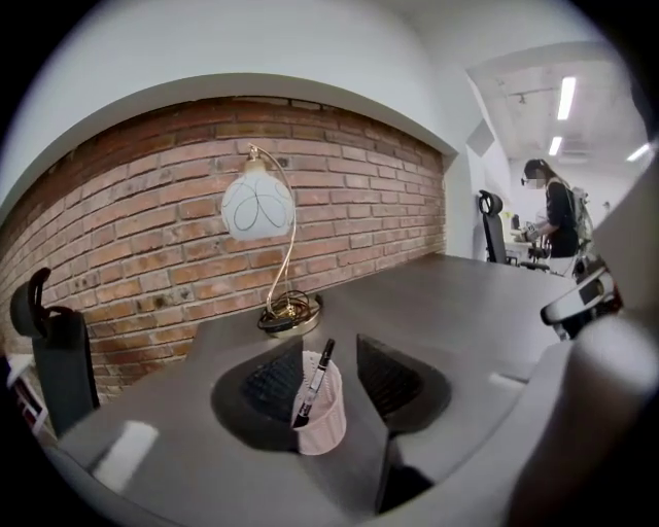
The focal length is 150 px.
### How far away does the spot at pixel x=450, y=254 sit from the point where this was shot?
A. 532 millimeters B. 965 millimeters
B.

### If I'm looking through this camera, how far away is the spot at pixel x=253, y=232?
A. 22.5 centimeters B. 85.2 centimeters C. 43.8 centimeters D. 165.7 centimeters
A.

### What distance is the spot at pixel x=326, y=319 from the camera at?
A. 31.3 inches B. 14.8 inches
B.

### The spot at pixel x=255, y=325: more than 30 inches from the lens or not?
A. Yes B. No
B.

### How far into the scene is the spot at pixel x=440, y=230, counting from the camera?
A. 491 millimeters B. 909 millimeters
B.

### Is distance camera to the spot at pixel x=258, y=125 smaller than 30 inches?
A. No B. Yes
B.

